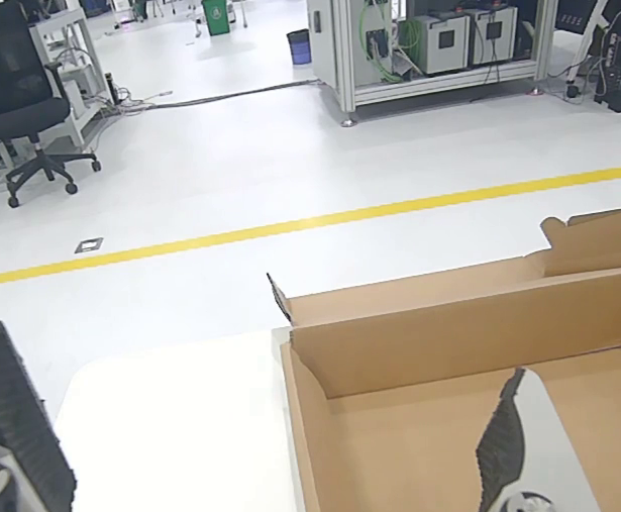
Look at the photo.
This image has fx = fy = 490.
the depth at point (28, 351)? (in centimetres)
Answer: Somewhere near 164 centimetres.
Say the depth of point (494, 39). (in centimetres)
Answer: About 310 centimetres from the camera.
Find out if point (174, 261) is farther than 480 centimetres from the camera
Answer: No
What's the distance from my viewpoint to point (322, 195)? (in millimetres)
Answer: About 2412 millimetres from the camera.
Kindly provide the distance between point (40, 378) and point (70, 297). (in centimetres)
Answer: I'd say 46 centimetres.
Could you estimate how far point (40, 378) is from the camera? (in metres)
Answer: That's 1.52 metres.
